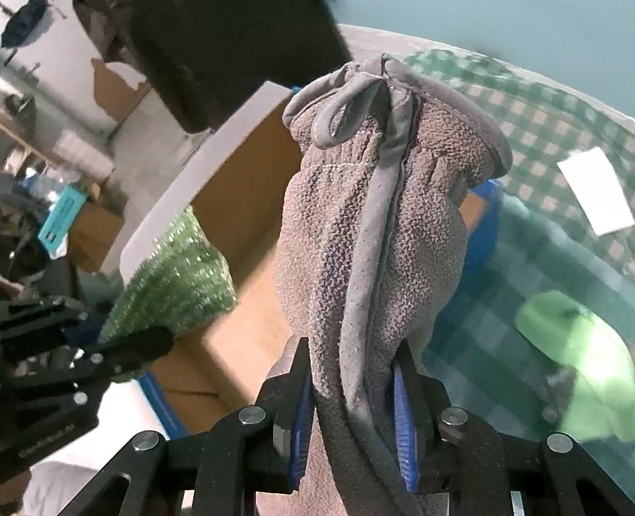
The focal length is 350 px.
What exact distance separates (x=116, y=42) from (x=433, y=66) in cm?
114.4

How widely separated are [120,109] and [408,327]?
2.99m

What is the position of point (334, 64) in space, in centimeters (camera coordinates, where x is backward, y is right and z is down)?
(-108.5, 4.6, -66.4)

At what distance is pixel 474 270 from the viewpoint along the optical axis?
282 millimetres

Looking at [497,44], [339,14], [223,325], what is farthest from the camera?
[339,14]

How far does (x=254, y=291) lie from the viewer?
0.39 metres

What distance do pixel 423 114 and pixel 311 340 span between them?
75 millimetres

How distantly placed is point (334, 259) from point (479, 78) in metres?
0.86

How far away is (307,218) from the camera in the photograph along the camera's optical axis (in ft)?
0.38

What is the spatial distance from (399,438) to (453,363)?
8.92 inches

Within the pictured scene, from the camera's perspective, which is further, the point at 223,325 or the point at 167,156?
the point at 167,156

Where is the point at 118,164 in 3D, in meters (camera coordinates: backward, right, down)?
(-2.103, -1.386, -0.635)

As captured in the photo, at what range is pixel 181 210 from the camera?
488 mm

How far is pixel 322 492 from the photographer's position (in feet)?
0.35

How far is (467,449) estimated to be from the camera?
0.195 ft

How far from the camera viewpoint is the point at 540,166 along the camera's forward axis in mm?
626

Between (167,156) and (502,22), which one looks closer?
(502,22)

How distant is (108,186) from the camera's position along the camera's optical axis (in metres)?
2.06

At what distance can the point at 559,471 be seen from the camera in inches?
1.89

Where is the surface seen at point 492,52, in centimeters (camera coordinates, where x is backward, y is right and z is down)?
(-68.2, 41.6, -51.2)

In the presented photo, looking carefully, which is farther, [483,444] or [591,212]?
[591,212]

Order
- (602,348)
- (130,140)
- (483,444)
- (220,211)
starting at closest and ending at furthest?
(483,444)
(602,348)
(220,211)
(130,140)

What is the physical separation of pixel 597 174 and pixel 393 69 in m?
0.72
